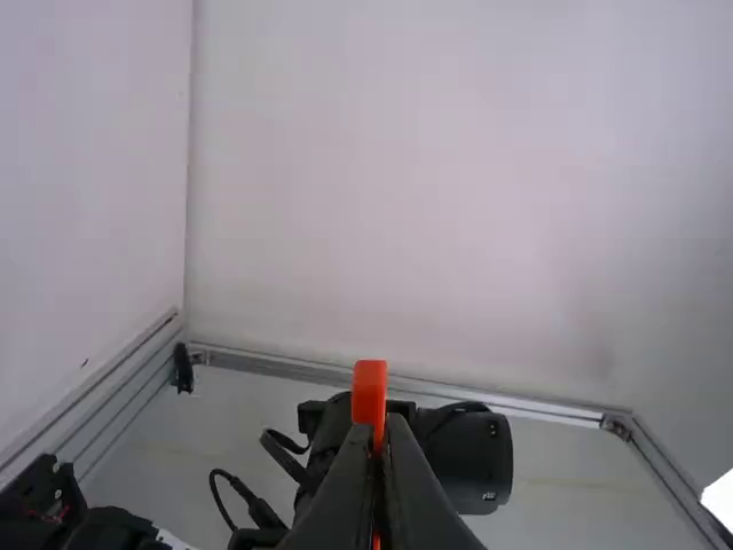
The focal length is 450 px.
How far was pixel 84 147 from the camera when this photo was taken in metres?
0.553

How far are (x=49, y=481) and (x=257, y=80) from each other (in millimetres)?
685

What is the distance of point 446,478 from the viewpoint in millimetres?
266

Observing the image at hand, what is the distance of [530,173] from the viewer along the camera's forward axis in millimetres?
835

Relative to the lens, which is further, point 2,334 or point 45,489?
point 45,489

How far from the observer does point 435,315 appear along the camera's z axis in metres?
0.935

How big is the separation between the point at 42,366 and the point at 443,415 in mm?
522

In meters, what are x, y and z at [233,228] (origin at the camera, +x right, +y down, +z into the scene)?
(-0.288, -0.102, 0.896)

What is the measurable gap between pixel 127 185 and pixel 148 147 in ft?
0.262

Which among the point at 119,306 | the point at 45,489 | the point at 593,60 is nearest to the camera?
the point at 45,489

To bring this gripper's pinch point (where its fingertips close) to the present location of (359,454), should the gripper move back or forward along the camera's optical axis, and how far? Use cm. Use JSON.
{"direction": "back", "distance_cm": 2.0}

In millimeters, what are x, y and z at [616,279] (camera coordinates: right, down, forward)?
(482, -1, 892)

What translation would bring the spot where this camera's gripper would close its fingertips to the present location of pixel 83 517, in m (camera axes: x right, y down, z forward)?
(-0.316, 0.221, 0.381)

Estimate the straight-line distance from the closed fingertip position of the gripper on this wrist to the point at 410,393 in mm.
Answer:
909

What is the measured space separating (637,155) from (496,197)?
0.872ft

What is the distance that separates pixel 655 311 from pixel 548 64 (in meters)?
0.536

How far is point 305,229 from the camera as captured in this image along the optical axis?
890 mm

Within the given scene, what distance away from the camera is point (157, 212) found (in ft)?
2.530

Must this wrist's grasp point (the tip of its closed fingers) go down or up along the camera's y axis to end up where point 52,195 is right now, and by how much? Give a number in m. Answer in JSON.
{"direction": "up", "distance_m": 0.132}

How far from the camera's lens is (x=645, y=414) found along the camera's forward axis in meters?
0.987

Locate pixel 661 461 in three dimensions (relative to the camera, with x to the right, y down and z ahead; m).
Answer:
(0.564, 0.359, 0.875)

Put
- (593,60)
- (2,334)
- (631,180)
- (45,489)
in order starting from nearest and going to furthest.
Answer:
(2,334) < (45,489) < (593,60) < (631,180)

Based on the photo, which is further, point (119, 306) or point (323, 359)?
point (323, 359)

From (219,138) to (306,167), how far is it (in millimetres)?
174

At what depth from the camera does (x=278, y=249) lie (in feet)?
2.968

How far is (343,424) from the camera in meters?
0.277

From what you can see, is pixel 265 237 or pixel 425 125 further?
pixel 265 237
